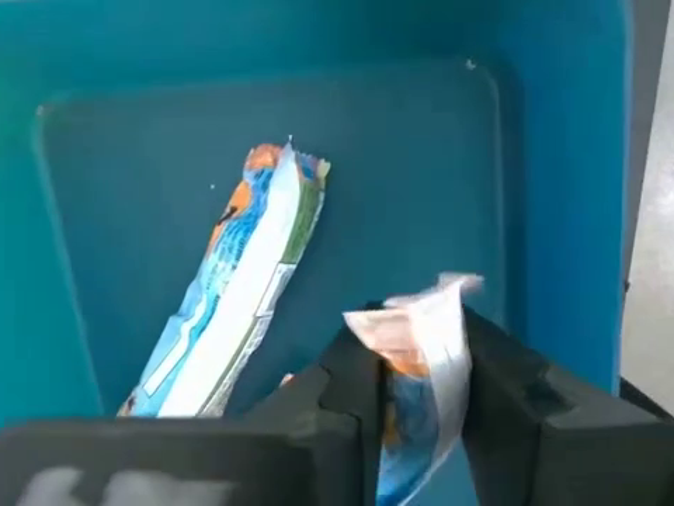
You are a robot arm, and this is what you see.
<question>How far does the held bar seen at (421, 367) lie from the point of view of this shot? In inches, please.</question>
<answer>approximately 2.9 in</answer>
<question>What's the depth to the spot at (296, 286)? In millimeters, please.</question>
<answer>approximately 175 mm</answer>
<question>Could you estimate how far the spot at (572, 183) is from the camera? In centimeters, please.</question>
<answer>approximately 12.2 cm</answer>
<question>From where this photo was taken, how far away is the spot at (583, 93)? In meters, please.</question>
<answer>approximately 0.112 m</answer>
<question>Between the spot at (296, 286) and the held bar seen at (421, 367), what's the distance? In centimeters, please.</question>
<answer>approximately 10.5 cm</answer>
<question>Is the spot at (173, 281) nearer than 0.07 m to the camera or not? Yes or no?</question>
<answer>no</answer>
